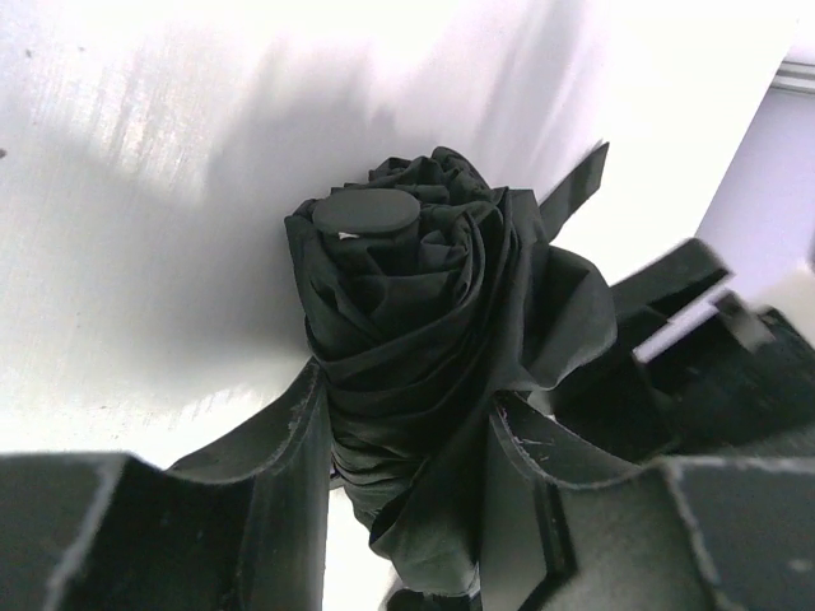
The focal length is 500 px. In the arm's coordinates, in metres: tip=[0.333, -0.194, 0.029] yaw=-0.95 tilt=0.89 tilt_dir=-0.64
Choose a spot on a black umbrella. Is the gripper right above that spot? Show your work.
Black umbrella: pixel (442, 302)
Going straight down, the gripper lands at: (349, 335)
Gap right in the picture: about -0.007 m (measured parallel to the ground, though from here the point appears right of the landing spot)
Gap up in the picture: about 0.037 m
Picture right, in the arm's axes = (cos(yaw), sin(yaw)) = (cos(-0.95), sin(-0.95)) = (0.582, -0.813)
Picture up, in the arm's axes = (-sin(yaw), cos(yaw)) = (0.813, 0.582)
Move = gap right * picture right + gap up * picture up = -0.007 * (0.582, -0.813) + 0.037 * (0.813, 0.582) = (0.026, 0.027) m
Goal = tip + move = (0.333, -0.194) + (0.026, 0.027) = (0.359, -0.167) m
Distance to move = sqrt(0.026^2 + 0.027^2) = 0.037 m
Lined up (within 0.02 m)? 0.037 >= 0.02, so no
